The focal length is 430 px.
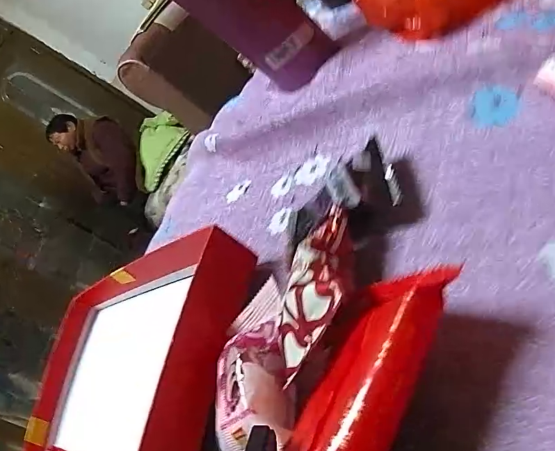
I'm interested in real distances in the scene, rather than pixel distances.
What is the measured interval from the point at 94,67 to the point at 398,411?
360.1 cm

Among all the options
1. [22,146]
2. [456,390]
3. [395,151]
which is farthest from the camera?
[22,146]

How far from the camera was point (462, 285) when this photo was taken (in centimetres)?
13.1

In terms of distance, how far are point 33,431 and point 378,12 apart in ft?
1.468

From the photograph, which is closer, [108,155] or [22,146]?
[108,155]

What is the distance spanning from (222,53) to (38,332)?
7.895ft

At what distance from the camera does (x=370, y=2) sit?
0.835ft

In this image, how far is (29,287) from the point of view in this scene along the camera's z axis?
106.18 inches

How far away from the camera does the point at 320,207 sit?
7.61 inches

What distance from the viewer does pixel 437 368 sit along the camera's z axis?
120mm

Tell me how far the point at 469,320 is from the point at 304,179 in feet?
0.477

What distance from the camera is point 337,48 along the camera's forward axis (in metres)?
0.334

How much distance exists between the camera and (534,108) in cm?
15.0

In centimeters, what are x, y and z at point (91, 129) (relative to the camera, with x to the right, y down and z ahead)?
(-105.7, -59.5, 226.8)

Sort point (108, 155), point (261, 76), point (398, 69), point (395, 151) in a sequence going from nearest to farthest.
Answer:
point (395, 151) → point (398, 69) → point (261, 76) → point (108, 155)

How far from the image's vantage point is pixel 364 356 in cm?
9.8

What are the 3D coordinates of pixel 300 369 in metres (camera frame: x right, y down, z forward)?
(0.007, 0.042, 0.121)

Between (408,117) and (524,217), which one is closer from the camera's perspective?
(524,217)

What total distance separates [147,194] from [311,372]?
2.382m

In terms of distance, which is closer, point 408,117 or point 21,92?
point 408,117

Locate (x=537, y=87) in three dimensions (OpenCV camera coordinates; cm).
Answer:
(10.8, -6.7, 15.4)

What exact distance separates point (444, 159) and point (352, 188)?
0.042 m

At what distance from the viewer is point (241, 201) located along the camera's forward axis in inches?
11.44
